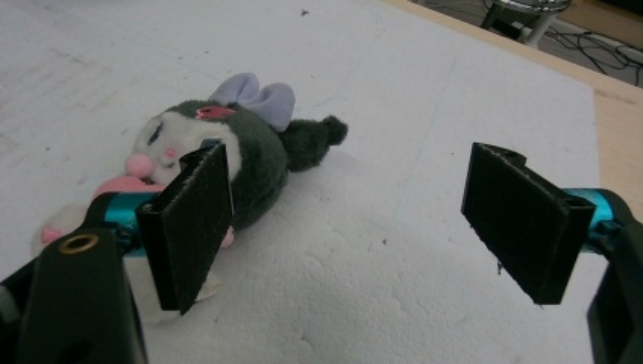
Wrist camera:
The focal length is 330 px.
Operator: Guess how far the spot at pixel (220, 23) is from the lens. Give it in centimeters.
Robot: Around 27.5 cm
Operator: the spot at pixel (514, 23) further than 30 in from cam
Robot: Yep
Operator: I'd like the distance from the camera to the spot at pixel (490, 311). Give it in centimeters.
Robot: Around 15.9 cm
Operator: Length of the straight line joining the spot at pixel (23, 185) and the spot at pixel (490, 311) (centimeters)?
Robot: Around 23.9 cm
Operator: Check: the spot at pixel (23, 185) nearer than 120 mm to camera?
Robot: Nope
